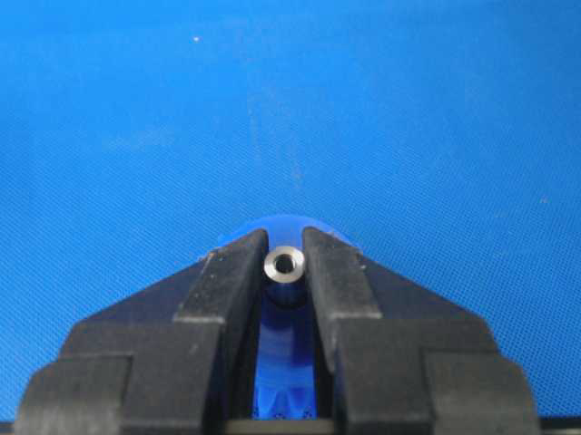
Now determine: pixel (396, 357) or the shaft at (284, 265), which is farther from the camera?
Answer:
The shaft at (284, 265).
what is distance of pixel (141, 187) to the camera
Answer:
23.2 centimetres.
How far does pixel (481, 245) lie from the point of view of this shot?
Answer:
22.5 centimetres.
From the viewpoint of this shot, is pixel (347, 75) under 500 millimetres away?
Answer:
Yes.
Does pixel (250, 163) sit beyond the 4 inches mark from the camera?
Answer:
Yes.
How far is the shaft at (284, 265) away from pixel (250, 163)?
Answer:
9.4 centimetres.
